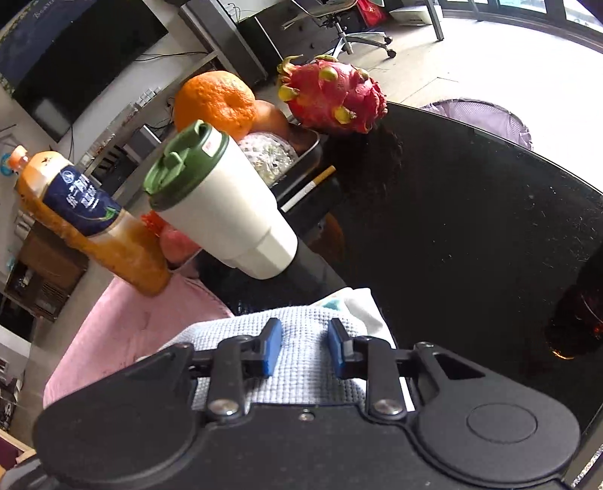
Is the cigarette @ 309,187 nearer to the camera than pixel 479,359, or the other way round?

pixel 479,359

Depth comparison between the black glossy table @ 471,226 and the pink towel @ 132,332: which is farther?

pink towel

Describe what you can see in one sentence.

A black two-fingered gripper with blue tips is over a light grey cloth at a glossy black table, with a bottle of orange-brown drink, a white cup with a green lid, a pink cloth and some fruit nearby, and a room with a screen and an office chair behind.

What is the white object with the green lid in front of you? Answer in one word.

Cup

